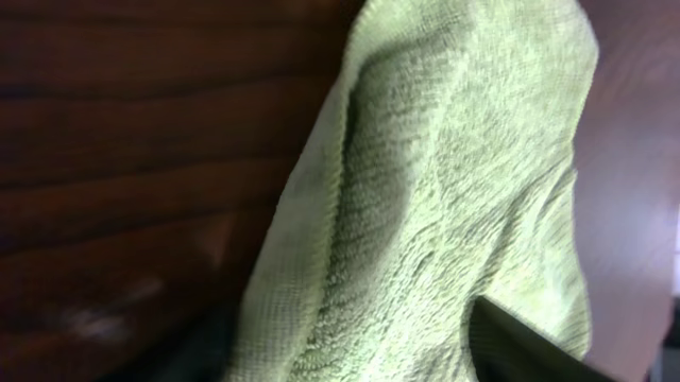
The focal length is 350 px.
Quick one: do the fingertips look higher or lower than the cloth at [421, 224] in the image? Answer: The fingertips are lower in the image.
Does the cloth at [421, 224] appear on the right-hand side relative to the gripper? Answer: Yes
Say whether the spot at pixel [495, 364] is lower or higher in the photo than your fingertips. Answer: The spot at pixel [495, 364] is lower in the photo.
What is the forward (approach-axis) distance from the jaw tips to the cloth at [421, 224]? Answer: Roughly 5.4cm ahead of the tips.
